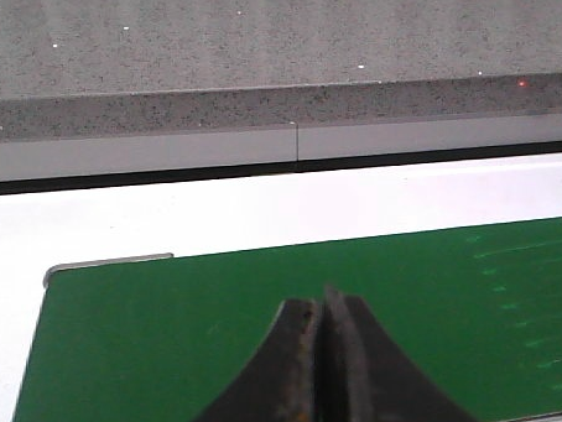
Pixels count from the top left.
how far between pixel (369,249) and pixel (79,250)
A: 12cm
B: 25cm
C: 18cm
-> B: 25cm
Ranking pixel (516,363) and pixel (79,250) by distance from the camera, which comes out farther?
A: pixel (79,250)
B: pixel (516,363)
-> A: pixel (79,250)
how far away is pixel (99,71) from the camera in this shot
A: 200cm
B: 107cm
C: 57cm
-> C: 57cm
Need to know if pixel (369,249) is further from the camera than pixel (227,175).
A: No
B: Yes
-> A: No
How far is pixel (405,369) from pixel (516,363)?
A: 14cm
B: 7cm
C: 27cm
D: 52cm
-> C: 27cm
